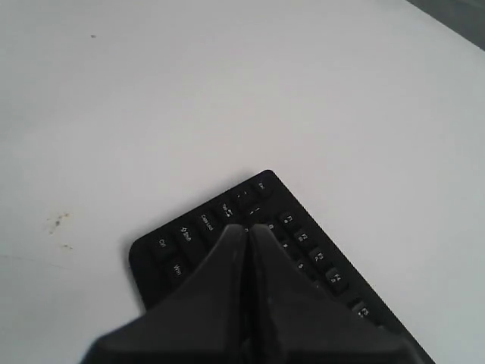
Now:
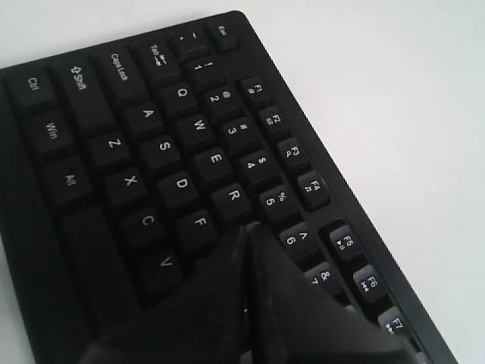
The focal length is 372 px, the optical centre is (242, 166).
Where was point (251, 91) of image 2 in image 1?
[286, 221]
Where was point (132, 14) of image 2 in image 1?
[205, 182]
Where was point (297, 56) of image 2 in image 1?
[311, 186]
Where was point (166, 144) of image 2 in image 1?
hidden
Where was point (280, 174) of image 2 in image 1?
[314, 273]
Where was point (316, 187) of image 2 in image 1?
[338, 278]
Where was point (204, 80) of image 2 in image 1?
[256, 219]
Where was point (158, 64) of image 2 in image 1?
[228, 215]
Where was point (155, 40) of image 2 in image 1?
[224, 200]
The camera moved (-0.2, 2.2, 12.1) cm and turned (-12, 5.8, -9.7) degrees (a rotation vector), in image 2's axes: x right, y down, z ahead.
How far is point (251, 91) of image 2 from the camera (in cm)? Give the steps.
In image 1: (286, 221)
Lens distortion: small
Corrected for the turn = (286, 221) rotated by (12, -5.8, 9.7) degrees = (245, 146)
Parallax in y = 146 - 91 = 55 px
Pixels from centre = 146 - 166 = -20 px
Depth = (focal length * move down - pixels from centre * move ahead) / parallax = (372 * 2.2 - (-20) * 12.1) / 55 = (818.4 - (-242)) / 55 = 1060.4 / 55 = 19.3 cm
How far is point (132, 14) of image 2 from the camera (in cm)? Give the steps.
In image 1: (205, 182)
Lens distortion: small
Corrected for the turn = (205, 182) rotated by (12, -5.8, 9.7) degrees = (170, 93)
Parallax in y = 93 - 14 = 79 px
Pixels from centre = 93 - 166 = -73 px
Depth = (focal length * move down - pixels from centre * move ahead) / parallax = (372 * 2.2 - (-73) * 12.1) / 79 = (818.4 - (-883.3)) / 79 = 1701.7 / 79 = 21.5 cm
